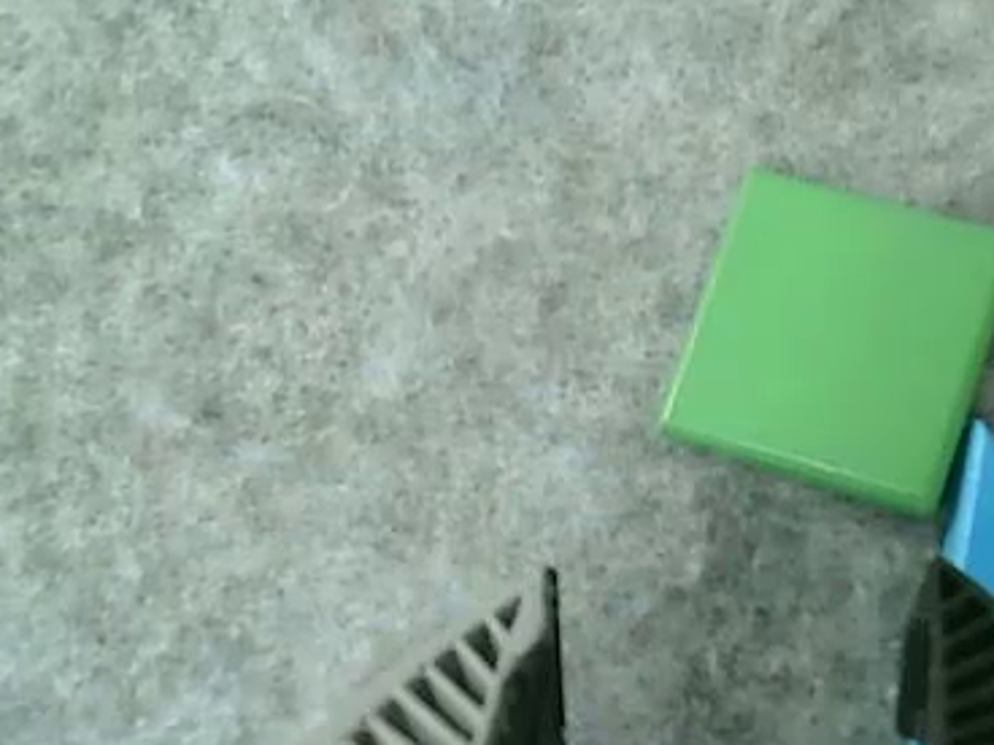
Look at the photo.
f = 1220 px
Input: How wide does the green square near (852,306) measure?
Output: About 3.1 centimeters across.
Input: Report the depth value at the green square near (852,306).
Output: The green square near (852,306) sits about 13.6 centimeters away.
